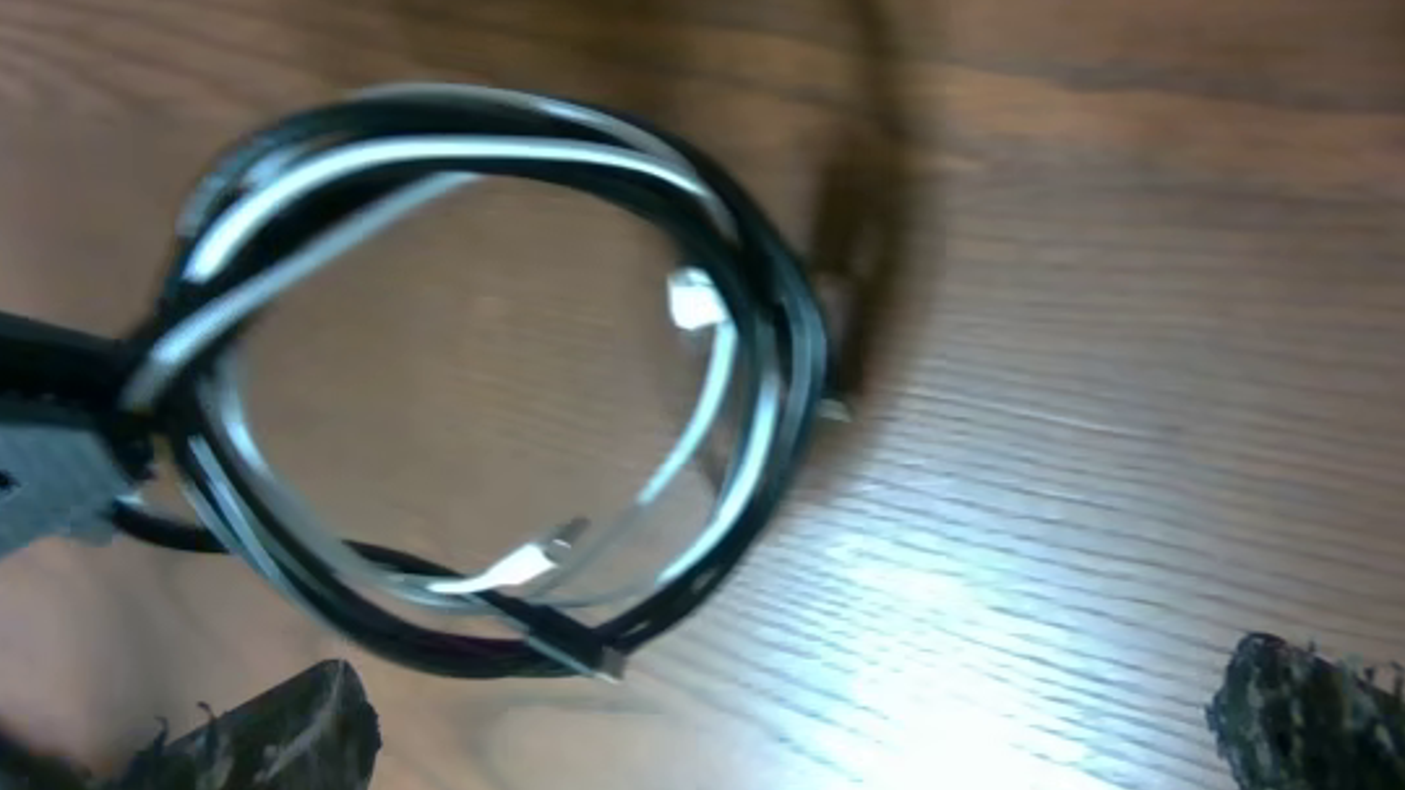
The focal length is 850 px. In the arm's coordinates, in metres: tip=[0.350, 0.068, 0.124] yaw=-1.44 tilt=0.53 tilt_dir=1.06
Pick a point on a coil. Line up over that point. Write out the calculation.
Coil: pixel (757, 303)
Where the gripper would land: (1003, 507)
Error right in the image ~ -0.041 m
Error up in the image ~ 0.051 m
Image right, in the arm's axes = (cos(yaw), sin(yaw)) = (cos(-1.44), sin(-1.44)) = (0.130, -0.991)
Image up, in the arm's axes = (-sin(yaw), cos(yaw)) = (0.991, 0.130)
Move = error right * image right + error up * image up = -0.041 * (0.130, -0.991) + 0.051 * (0.991, 0.130) = (0.045, 0.047) m
Target = tip + move = (0.350, 0.068) + (0.045, 0.047) = (0.395, 0.115) m
Length of the move = sqrt(0.045**2 + 0.047**2) = 0.065 m
Lined up to begin with (within 0.02 m)? 0.065 >= 0.02, so no
